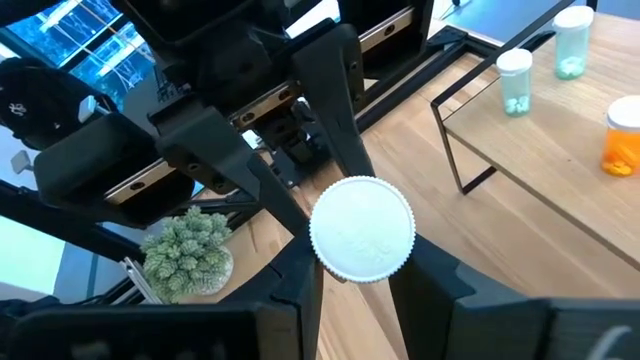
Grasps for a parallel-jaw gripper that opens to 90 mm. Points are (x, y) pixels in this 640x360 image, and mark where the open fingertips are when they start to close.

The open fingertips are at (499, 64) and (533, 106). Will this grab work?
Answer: Yes

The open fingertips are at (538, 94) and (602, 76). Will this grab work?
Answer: No

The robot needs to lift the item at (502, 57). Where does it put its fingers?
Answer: [[492, 103], [539, 64]]

